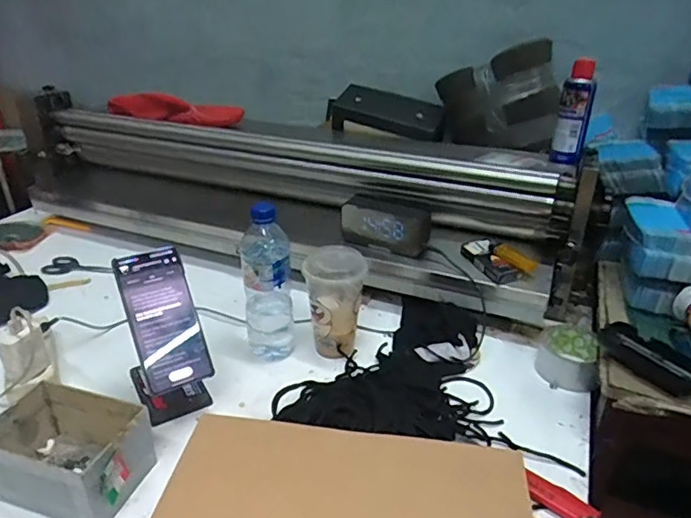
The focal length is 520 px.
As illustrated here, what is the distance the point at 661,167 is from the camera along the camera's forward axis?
786mm

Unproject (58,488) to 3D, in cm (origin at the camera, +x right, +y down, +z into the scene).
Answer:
(-27.0, 21.6, 49.3)

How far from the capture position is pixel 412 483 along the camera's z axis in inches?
19.39

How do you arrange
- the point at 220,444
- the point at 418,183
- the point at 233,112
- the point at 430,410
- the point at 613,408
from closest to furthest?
the point at 220,444 → the point at 613,408 → the point at 430,410 → the point at 418,183 → the point at 233,112

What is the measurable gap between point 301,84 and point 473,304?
85.1 centimetres

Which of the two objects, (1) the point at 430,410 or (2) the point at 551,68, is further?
(2) the point at 551,68

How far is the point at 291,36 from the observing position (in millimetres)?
1314

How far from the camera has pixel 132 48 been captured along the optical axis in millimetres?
1545

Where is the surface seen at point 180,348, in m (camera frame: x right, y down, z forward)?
(-0.192, 0.104, 0.610)

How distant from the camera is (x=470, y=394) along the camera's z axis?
67.3cm

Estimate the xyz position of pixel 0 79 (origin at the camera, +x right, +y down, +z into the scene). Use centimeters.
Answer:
(-113.2, -59.0, 172.2)

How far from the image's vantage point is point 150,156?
1115mm

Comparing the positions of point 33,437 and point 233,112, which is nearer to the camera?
point 33,437

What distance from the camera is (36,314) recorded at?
82.5 cm

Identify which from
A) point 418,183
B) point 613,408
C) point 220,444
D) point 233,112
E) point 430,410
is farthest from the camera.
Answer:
point 233,112

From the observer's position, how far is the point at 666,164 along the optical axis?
791 millimetres

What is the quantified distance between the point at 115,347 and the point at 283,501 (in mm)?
409

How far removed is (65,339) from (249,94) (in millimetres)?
923

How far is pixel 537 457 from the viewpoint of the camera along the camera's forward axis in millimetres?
589

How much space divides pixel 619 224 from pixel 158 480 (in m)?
0.709

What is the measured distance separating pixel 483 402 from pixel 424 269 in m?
0.223

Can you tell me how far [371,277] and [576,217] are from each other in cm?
32.2

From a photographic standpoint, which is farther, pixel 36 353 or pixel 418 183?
pixel 418 183
